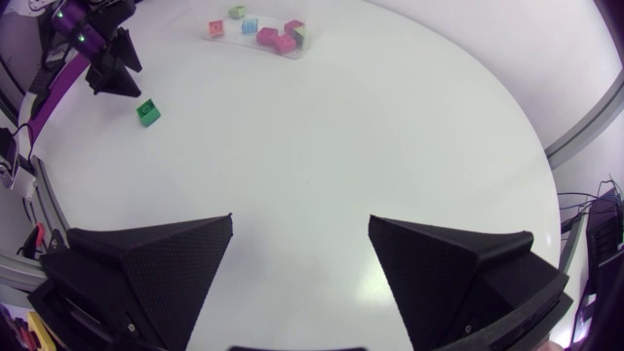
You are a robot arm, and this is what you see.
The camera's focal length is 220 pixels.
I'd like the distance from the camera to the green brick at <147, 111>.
0.282 m.

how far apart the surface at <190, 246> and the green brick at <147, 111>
0.320 m.

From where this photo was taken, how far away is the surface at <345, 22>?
0.442 m.

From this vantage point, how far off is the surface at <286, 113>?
0.308 m.

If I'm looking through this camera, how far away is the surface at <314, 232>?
0.241 m.

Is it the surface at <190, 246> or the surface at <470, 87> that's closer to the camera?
The surface at <190, 246>.

